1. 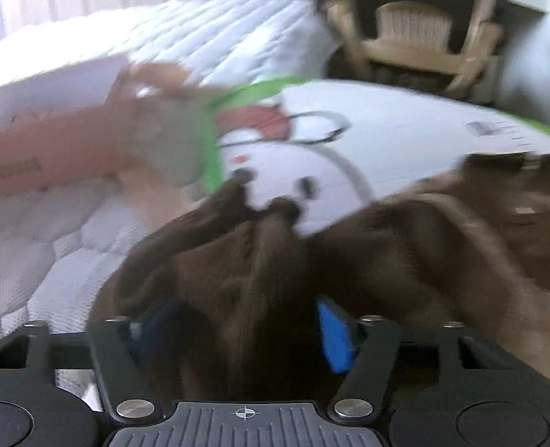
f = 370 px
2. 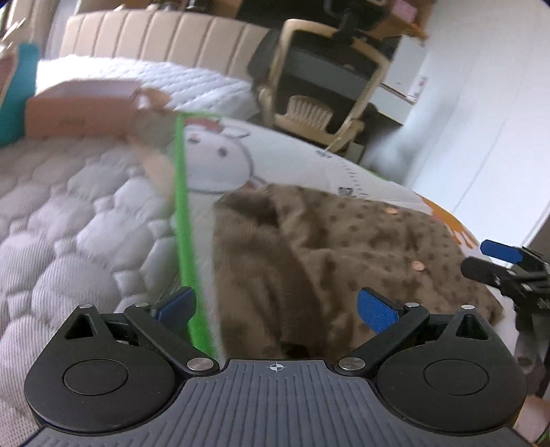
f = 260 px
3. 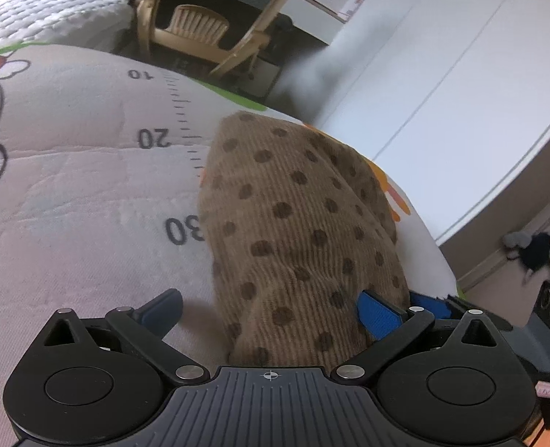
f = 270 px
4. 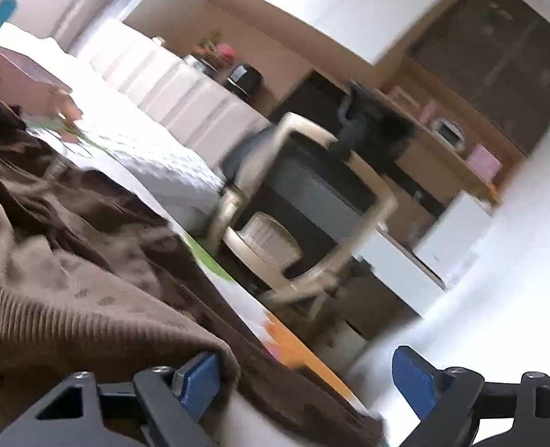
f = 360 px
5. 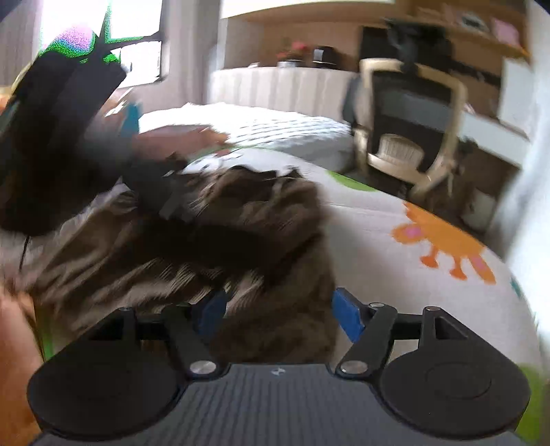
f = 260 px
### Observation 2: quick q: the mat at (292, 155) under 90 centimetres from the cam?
yes

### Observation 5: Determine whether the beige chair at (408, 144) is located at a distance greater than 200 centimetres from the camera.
no

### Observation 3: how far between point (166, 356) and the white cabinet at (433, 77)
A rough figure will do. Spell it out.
ninety-nine centimetres

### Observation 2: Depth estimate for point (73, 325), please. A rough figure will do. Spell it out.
seven centimetres

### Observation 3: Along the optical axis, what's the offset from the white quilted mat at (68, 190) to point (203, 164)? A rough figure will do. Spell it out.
eight centimetres

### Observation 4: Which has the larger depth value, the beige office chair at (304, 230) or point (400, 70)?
point (400, 70)

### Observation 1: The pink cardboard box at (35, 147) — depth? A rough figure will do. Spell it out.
twenty-seven centimetres

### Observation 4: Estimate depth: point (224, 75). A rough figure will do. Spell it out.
two hundred four centimetres

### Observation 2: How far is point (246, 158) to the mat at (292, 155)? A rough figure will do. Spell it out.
nine centimetres

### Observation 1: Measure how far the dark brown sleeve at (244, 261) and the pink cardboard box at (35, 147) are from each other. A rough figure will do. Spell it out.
twenty-four centimetres

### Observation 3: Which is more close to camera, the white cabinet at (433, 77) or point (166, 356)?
point (166, 356)

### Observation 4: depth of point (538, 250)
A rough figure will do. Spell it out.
ninety-two centimetres

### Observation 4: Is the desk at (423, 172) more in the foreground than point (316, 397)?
no

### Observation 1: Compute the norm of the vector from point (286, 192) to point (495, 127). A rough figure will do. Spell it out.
twenty-three centimetres

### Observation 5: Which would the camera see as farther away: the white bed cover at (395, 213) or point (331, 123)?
point (331, 123)

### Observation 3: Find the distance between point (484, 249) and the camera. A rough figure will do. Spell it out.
eighty centimetres

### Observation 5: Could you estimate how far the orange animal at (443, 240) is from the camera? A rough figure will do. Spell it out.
thirty-five centimetres

